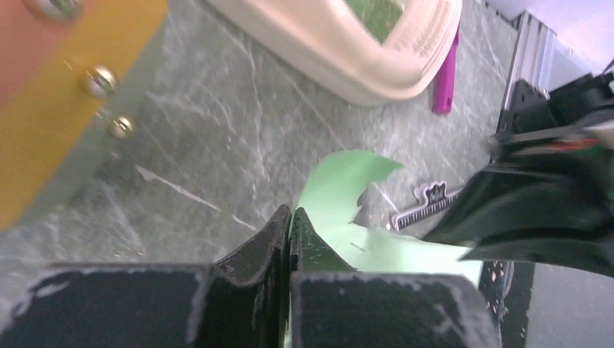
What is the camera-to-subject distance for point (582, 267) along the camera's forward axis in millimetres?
151

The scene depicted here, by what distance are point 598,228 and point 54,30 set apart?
0.932 feet

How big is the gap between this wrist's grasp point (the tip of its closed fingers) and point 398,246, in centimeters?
9.5

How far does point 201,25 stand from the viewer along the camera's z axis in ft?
1.294

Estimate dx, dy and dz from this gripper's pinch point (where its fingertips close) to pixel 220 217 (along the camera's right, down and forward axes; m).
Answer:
(-0.088, 0.028, 0.195)

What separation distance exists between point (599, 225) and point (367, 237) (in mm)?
120

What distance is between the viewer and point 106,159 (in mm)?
320

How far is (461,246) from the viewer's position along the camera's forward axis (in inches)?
7.87

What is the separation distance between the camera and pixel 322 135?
16.28 inches

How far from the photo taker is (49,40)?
6.45 inches

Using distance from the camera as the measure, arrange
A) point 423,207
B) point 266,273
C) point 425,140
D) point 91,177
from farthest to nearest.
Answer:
point 425,140 > point 423,207 > point 91,177 > point 266,273

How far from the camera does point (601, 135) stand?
142mm

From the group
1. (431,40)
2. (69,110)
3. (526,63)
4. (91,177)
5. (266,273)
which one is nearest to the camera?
(266,273)

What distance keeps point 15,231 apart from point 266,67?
0.314 meters

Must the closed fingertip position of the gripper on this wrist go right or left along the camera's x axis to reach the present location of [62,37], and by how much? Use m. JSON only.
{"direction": "left", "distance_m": 0.129}

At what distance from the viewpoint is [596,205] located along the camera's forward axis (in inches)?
5.39

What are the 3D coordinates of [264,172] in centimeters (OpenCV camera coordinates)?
(-5.0, -0.5, 37.4)

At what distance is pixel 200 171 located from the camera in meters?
0.350

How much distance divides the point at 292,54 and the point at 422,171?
0.804 ft

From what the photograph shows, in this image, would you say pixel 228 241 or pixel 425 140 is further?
pixel 425 140

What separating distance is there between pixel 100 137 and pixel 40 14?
0.129 m

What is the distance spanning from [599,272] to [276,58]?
1.259ft

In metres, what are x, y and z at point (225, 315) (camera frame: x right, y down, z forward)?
(-0.011, 0.019, 0.041)

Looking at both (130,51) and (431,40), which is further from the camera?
(431,40)

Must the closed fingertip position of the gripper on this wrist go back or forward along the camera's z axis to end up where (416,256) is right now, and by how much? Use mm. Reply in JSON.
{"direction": "forward", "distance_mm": 56}

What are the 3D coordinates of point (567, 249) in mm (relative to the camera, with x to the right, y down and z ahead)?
(129, 36, 153)

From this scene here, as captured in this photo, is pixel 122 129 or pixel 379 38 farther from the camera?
pixel 379 38
